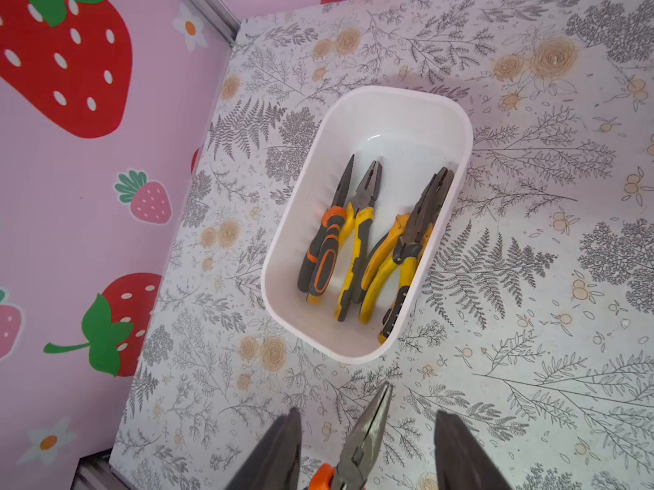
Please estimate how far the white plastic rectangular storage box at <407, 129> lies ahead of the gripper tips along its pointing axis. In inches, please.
The forward offset of the white plastic rectangular storage box at <407, 129> from the gripper's fingertips along the gripper's axis is 12.2 inches.
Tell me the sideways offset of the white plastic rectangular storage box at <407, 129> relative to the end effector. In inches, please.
Taken left-right from the claw, the white plastic rectangular storage box at <407, 129> is located 1.9 inches to the right.
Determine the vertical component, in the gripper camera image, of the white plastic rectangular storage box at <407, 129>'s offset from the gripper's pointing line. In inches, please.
To bring the jaws onto the white plastic rectangular storage box at <407, 129> vertically in the wrist view, the gripper should travel 2.4 inches up.
